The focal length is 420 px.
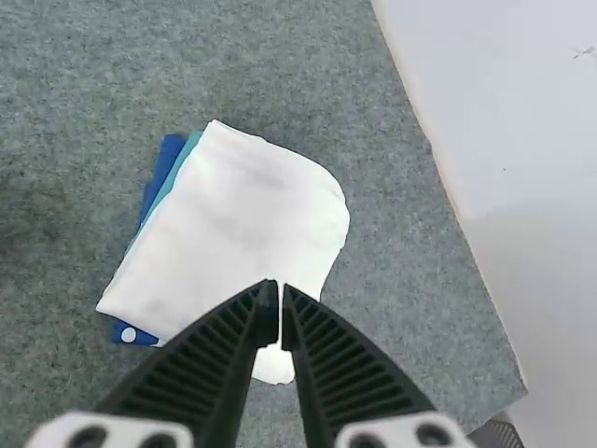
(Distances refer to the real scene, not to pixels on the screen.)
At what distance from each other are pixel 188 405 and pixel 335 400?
29mm

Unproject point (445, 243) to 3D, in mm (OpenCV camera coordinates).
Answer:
(162, 24, 456)

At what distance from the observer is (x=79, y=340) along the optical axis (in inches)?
11.95

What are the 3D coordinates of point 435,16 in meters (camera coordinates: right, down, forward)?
(0.150, -0.218, 0.454)

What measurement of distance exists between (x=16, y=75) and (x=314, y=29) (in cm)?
29.0

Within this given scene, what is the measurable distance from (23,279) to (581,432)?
1.667 feet

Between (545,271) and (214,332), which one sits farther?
(545,271)

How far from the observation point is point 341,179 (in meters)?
0.426

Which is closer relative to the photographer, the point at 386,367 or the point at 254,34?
the point at 386,367

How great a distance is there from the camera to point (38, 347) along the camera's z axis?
0.960 feet

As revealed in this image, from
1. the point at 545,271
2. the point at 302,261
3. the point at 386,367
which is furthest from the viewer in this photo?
the point at 545,271

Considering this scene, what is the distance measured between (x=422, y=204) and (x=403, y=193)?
25mm

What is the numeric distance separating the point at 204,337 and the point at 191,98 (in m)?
0.324

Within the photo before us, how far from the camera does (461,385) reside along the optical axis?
0.415 m

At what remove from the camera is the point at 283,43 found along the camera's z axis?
0.443 meters

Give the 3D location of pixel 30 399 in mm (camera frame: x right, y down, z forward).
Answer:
(-177, 119, 283)

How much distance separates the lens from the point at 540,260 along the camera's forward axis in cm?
41.1

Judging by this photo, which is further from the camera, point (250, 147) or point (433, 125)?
point (433, 125)

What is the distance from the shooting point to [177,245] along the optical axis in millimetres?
296

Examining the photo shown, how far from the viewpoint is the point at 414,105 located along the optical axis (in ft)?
1.613

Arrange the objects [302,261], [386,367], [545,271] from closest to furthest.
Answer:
[386,367], [302,261], [545,271]

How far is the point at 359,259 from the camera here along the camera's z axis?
40.9 centimetres

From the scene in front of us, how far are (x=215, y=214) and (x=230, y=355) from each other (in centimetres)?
22.1
